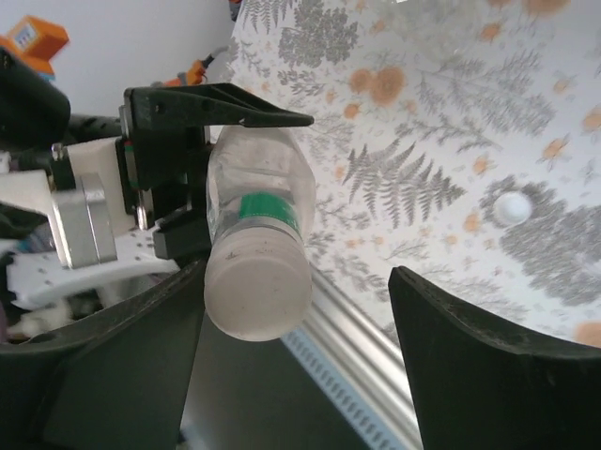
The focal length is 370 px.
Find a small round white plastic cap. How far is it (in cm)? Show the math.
Position in the image: (257, 278)
Edge pixels: (258, 227), (258, 340)
Size in pixels = 340 - 227 = 113 px
Physical size ≈ 4.2 cm
Depth = focal length · physical size / size in pixels = 370 · 4.2 / 113 = 13.8 cm
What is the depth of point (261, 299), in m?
0.13
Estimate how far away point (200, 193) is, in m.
0.29
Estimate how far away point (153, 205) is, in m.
0.26
